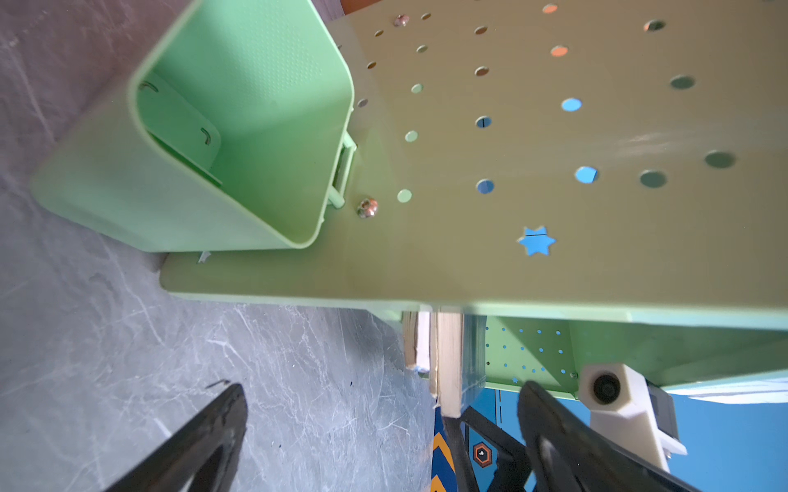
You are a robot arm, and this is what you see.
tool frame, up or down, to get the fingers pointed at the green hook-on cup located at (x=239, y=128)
Up.
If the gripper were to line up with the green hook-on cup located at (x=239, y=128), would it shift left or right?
Left.
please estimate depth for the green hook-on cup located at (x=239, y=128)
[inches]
6.5 in.
